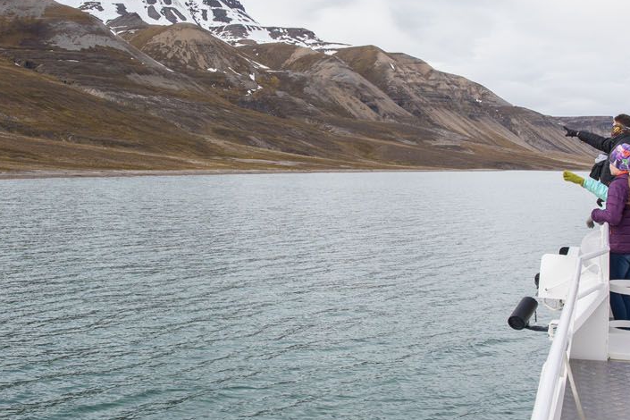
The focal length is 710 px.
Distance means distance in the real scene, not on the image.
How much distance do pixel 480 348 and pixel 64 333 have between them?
33.4ft

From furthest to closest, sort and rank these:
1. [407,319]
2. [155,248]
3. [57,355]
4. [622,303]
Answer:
1. [155,248]
2. [407,319]
3. [57,355]
4. [622,303]

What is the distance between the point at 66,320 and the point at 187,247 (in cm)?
1324

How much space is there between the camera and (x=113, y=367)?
49.5 feet

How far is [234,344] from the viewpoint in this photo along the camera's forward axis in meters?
16.9

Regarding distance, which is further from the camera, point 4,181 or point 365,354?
point 4,181

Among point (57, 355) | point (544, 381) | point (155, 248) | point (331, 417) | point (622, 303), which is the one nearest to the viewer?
point (544, 381)

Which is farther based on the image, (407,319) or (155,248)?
(155,248)

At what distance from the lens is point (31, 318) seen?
62.6 feet

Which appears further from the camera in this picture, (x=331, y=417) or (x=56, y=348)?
(x=56, y=348)

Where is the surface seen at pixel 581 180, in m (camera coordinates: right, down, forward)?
(3.06, -0.34, 8.18)

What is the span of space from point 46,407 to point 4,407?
2.58 ft

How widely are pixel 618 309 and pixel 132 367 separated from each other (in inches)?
414

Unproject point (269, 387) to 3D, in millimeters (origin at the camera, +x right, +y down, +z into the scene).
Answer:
(-905, 3502, 13982)

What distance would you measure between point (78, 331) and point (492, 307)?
11677 millimetres

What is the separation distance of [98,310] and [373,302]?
8.09 metres

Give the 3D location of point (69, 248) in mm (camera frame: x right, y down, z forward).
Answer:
(-10908, 1729, 31233)

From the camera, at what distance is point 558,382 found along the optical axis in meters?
4.02

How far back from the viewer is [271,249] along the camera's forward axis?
32086 millimetres

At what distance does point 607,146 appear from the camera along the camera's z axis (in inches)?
354

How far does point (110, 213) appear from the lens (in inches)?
1866

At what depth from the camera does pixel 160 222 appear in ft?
138

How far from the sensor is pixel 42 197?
5941 centimetres
